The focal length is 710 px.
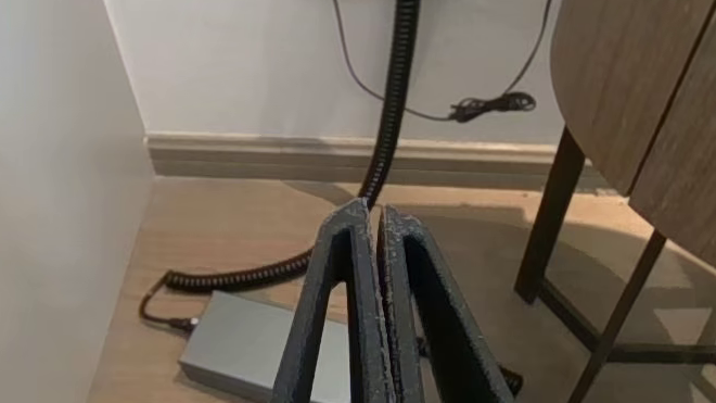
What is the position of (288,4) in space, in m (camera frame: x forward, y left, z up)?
(0.793, 0.080, 0.217)

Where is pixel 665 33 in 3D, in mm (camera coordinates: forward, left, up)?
(364, -152, 83)

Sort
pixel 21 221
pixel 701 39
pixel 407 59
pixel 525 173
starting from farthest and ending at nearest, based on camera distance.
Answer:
pixel 525 173 → pixel 407 59 → pixel 21 221 → pixel 701 39

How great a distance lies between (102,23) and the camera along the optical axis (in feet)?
2.592

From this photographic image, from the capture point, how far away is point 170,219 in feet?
3.097

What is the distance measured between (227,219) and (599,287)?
491 millimetres

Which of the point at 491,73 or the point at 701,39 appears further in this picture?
the point at 491,73

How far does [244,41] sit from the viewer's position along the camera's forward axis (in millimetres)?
834

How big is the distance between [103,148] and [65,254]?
148 mm

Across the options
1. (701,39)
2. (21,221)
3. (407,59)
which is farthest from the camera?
(407,59)

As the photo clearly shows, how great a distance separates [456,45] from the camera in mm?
820

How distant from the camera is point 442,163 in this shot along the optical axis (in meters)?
0.955

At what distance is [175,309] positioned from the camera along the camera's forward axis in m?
0.851

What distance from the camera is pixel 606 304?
34.78 inches

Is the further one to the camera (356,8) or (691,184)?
(356,8)

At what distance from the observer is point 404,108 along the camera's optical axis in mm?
823

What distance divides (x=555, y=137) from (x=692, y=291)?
0.255 m

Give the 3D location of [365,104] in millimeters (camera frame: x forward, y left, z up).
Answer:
(897, -6, 120)

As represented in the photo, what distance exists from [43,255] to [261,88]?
345mm

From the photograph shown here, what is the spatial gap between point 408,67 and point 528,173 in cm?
26.3

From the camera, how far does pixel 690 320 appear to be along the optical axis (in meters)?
0.861

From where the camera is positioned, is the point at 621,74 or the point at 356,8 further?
the point at 356,8

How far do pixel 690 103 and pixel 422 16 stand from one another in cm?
46.5
